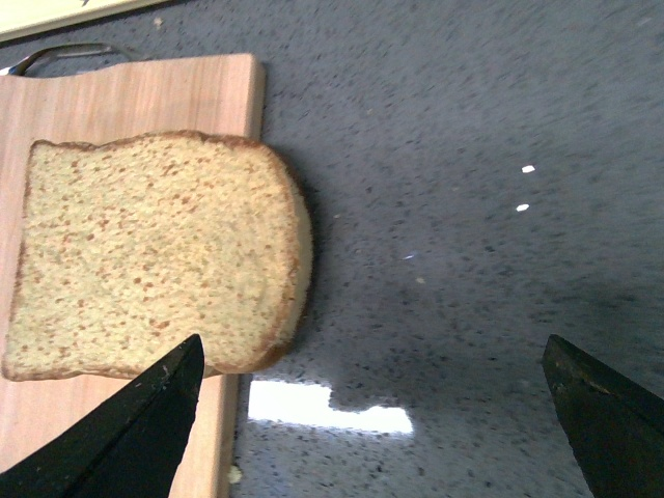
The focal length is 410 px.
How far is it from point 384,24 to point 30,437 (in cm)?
26.6

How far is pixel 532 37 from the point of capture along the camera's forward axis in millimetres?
187

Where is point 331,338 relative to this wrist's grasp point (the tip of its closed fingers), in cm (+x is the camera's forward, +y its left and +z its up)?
(8.5, 0.8, -1.5)

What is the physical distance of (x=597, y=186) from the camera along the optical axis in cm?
17.0

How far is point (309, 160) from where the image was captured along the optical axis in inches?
7.98

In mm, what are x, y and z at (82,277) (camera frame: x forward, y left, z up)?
(187, 114, -11)

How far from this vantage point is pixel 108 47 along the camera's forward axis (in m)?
0.24

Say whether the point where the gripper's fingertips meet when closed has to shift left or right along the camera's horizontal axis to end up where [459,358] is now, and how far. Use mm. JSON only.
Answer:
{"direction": "right", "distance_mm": 45}

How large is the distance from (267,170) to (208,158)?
0.03m

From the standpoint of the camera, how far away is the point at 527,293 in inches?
6.67

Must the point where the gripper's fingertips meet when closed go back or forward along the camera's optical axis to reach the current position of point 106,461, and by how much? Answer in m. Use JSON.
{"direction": "back", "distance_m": 0.036}

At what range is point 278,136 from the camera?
0.21 meters

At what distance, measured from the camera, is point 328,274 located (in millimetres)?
191

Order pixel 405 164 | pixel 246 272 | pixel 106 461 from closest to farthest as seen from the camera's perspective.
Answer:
1. pixel 106 461
2. pixel 246 272
3. pixel 405 164

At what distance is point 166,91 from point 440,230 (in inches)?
6.10

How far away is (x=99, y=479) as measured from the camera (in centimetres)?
6.3

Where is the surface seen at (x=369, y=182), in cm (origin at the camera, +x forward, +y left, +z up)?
(19.4, -1.7, 3.4)

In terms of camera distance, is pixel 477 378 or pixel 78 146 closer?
pixel 477 378

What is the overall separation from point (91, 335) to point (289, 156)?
123mm

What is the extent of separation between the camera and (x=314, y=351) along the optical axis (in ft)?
0.61

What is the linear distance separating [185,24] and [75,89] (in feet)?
0.23

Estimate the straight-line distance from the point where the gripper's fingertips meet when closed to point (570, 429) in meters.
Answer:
0.05

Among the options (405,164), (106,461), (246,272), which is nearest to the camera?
(106,461)

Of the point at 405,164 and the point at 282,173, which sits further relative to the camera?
the point at 405,164

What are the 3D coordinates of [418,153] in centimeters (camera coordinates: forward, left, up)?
(19.0, -4.0, 4.7)

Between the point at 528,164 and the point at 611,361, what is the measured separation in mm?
86
